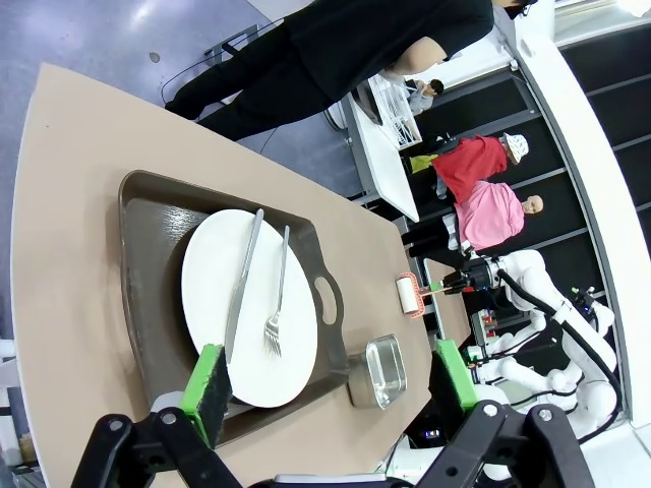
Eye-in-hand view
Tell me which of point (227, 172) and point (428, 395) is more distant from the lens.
Farther: point (428, 395)

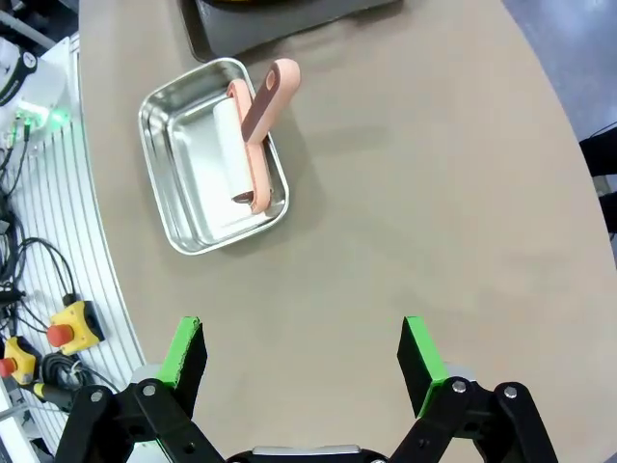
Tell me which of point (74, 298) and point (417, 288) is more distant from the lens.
Farther: point (74, 298)

